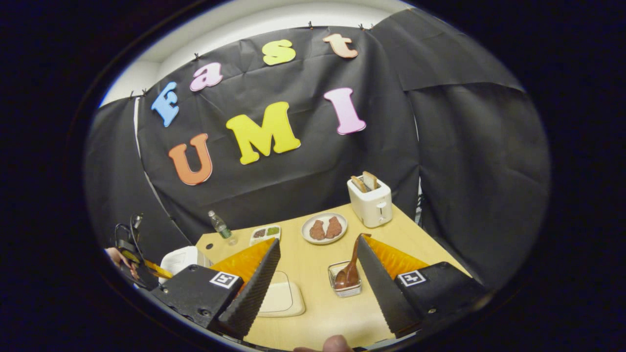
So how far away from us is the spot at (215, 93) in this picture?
27.1 in

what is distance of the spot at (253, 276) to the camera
2.9 in

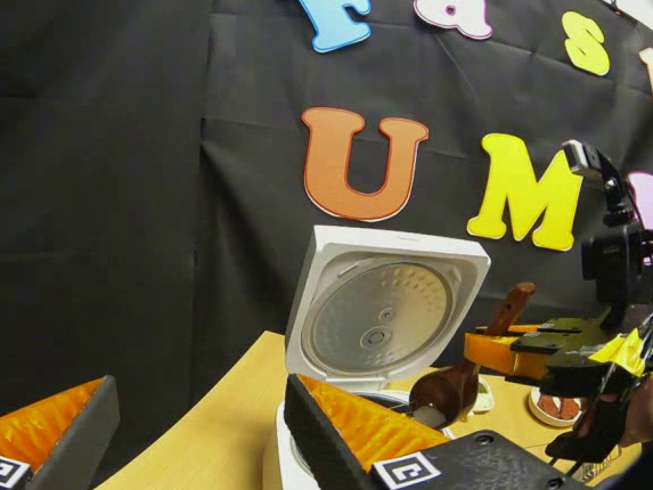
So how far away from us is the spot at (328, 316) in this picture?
16.0 in

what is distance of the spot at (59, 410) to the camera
3.4 in

